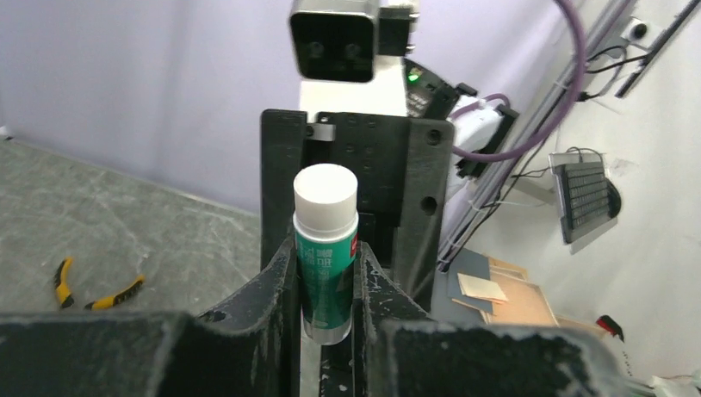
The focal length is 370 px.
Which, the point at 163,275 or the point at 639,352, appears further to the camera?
the point at 639,352

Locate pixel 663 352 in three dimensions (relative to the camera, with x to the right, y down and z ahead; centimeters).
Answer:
(129.0, 63.5, 151.7)

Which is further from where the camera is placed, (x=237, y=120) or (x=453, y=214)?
(x=453, y=214)

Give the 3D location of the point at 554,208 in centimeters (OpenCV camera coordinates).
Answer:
(62.2, 3.2, 113.2)

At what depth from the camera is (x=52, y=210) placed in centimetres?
62.1

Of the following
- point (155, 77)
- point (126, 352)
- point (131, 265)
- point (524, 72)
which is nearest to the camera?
point (126, 352)

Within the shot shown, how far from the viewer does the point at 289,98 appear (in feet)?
2.45

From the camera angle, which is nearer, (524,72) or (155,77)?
(155,77)

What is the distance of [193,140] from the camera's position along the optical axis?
786 mm

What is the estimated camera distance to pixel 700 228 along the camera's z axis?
3.972 ft

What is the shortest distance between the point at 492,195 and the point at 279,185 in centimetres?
74.2

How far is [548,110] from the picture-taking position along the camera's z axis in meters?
0.74

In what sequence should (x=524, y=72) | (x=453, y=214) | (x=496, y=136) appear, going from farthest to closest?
(x=453, y=214)
(x=524, y=72)
(x=496, y=136)

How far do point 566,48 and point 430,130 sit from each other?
29.23 inches

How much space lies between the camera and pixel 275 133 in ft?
0.58

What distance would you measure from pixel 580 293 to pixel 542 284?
0.16 metres

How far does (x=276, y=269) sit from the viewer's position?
0.340 feet

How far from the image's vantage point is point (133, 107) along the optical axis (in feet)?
2.45

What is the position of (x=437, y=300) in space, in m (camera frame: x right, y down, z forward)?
(0.194, 0.228, 0.823)

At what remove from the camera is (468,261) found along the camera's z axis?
38.78 inches

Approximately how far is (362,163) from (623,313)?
165.9 centimetres

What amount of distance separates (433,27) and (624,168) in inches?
30.57

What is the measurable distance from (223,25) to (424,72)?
55.5 cm
